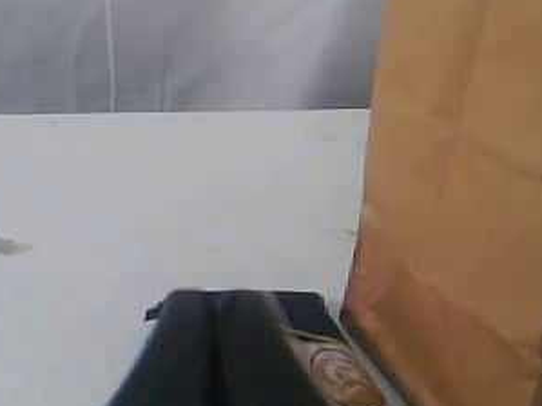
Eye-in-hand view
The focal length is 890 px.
Is pixel (370, 269) more in the foreground than pixel (147, 28)?
Answer: Yes
Estimate how far pixel (17, 294) lies from pixel (441, 318) in the physical scene. In cm, please.
Answer: 22.6 cm or so.
Along the viewing direction, how far away is pixel (455, 357)? In cm, please.
Answer: 37.3 cm from the camera.
Distance of pixel (17, 294) from the lens? In cm, please.
Answer: The depth is 47.3 cm.
In this picture, how far from the camera is pixel (165, 247)? In cm, please.
Answer: 53.1 cm.
